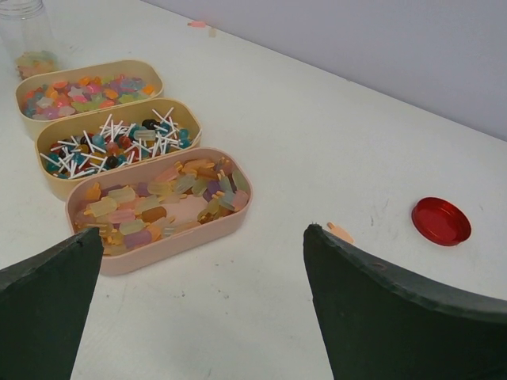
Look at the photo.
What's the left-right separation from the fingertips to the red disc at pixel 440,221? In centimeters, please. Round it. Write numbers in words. right twenty-nine centimetres
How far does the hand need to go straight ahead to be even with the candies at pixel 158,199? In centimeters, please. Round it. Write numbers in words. sixteen centimetres
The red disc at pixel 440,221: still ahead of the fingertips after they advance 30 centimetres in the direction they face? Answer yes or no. no
